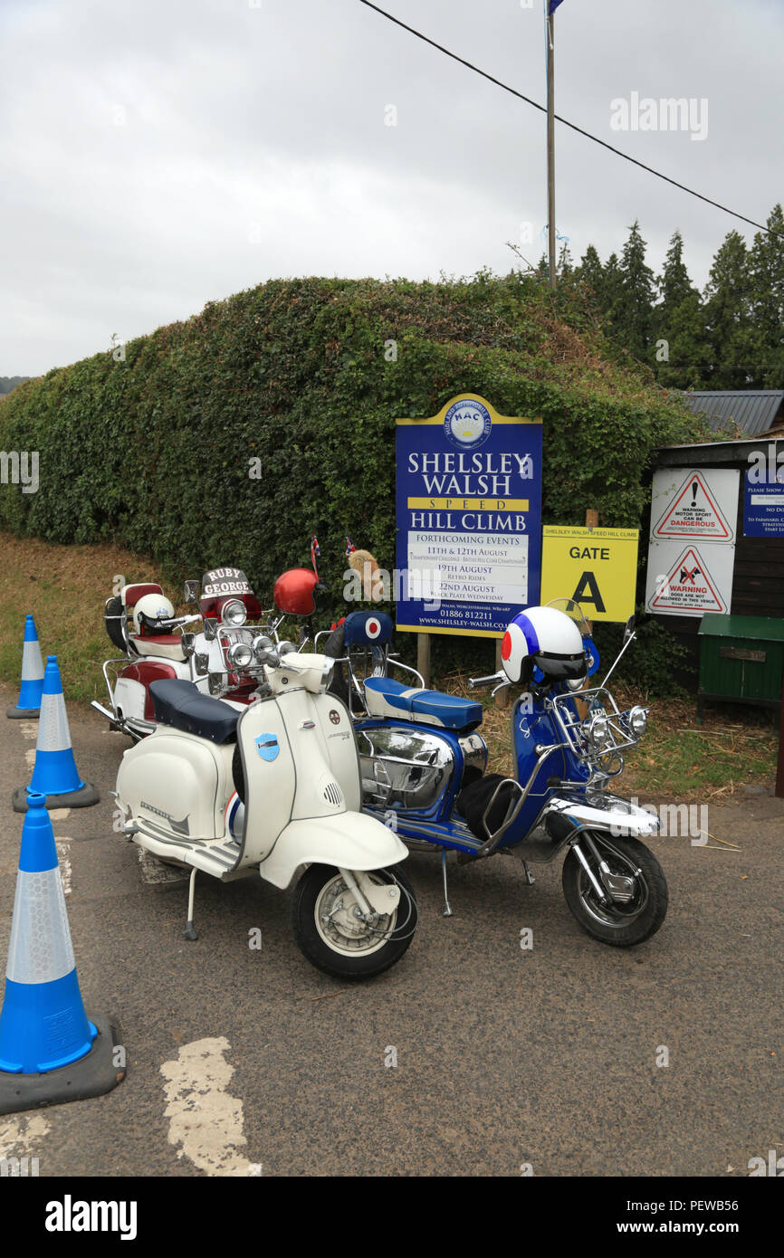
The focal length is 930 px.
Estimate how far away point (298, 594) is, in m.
5.602
